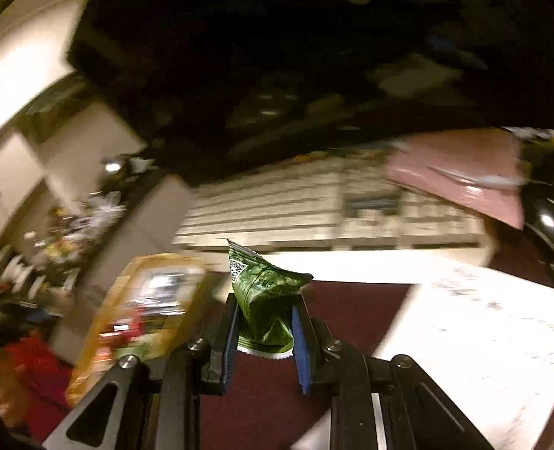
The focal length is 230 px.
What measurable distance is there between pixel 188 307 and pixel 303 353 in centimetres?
19.6

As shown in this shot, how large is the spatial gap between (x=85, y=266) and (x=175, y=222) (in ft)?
1.646

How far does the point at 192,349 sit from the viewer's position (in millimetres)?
67

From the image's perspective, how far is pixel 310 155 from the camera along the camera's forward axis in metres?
0.311

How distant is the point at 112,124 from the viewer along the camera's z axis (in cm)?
117.3

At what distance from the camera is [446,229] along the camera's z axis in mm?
157

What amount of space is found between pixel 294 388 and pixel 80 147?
1.635 metres

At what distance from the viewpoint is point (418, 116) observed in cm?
21.0

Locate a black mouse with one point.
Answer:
(547,218)

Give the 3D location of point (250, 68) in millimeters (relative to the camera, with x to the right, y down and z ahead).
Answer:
(-28, -185, 230)

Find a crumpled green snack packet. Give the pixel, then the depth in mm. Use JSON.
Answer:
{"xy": [264, 298], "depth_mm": 101}

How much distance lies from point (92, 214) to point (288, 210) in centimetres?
110.3

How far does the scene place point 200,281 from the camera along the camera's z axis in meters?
0.251

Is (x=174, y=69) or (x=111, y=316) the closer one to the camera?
(x=174, y=69)

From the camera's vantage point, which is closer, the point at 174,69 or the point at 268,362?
the point at 268,362

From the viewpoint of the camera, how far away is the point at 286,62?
21.4cm

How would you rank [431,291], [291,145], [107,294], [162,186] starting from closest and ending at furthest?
1. [431,291]
2. [291,145]
3. [107,294]
4. [162,186]

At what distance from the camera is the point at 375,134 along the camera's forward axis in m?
0.252

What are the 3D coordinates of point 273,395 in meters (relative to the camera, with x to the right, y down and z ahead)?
(-0.001, 0.135, 0.149)
